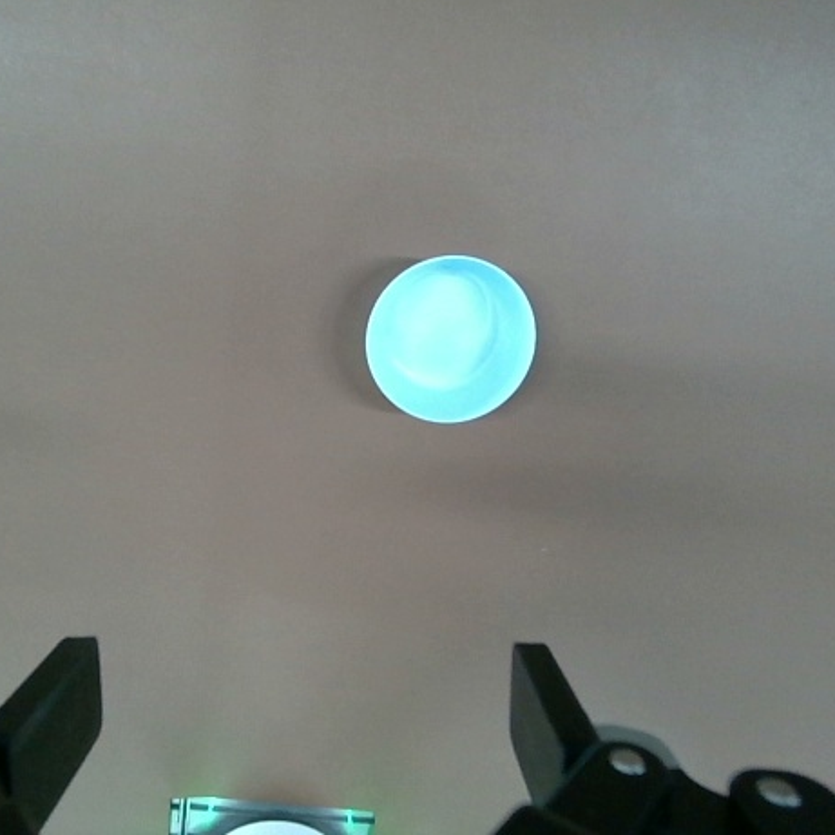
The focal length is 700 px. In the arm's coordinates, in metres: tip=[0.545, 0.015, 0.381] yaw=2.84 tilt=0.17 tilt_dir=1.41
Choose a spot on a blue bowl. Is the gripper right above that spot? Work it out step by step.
Blue bowl: at (451, 335)
Going straight down, the gripper lands at: (325, 341)
Offset right in the image ≈ 0.096 m
Offset up in the image ≈ 0.004 m
Image right, in the arm's axes = (cos(yaw), sin(yaw)) = (cos(2.84), sin(2.84)) = (-0.955, 0.297)
Image up, in the arm's axes = (-sin(yaw), cos(yaw)) = (-0.297, -0.955)
Move = offset right * image right + offset up * image up = 0.096 * (-0.955, 0.297) + 0.004 * (-0.297, -0.955) = (-0.093, 0.025) m
Target = tip + move = (0.545, 0.015) + (-0.093, 0.025) = (0.452, 0.040) m
Length of the move = sqrt((-0.093)^2 + 0.025^2) = 0.096 m
Lined up (within 0.02 m)? 0.096 >= 0.02, so no
